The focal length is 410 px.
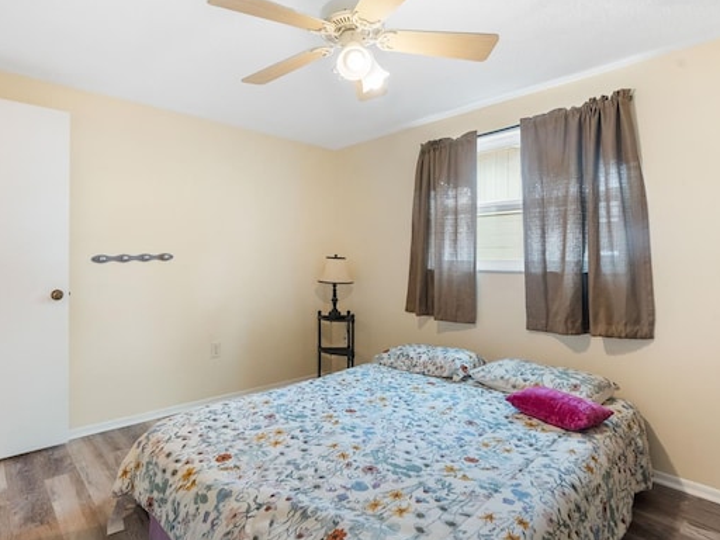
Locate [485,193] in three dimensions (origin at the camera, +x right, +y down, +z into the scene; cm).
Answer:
(91, -57, 307)

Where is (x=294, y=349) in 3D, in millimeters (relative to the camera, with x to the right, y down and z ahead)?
(-634, 753, 3904)

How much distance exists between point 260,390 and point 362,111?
2.51 m

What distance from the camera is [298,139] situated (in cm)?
382

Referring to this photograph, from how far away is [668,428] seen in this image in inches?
92.0

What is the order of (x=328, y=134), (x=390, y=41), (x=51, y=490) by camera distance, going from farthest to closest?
1. (x=328, y=134)
2. (x=51, y=490)
3. (x=390, y=41)

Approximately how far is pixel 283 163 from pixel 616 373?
9.81 feet

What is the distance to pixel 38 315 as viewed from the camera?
240 centimetres

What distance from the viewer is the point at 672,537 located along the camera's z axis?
6.23ft

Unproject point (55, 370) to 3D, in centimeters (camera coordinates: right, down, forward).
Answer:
(-191, 63, 246)

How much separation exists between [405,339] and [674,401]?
1769mm

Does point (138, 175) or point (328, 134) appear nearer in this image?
point (138, 175)

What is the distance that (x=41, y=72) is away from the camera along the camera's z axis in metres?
2.36

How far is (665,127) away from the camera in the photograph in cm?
231

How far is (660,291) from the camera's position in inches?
91.8

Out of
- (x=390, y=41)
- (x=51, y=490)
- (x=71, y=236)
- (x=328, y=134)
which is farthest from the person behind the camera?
(x=328, y=134)

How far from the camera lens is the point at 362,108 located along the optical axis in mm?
3087

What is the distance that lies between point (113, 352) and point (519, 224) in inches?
118

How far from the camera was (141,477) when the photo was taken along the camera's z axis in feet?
5.29

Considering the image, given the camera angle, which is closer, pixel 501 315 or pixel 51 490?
pixel 51 490

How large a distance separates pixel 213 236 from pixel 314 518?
2571mm

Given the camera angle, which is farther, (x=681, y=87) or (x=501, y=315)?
(x=501, y=315)

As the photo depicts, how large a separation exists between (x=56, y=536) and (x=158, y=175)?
7.42 feet
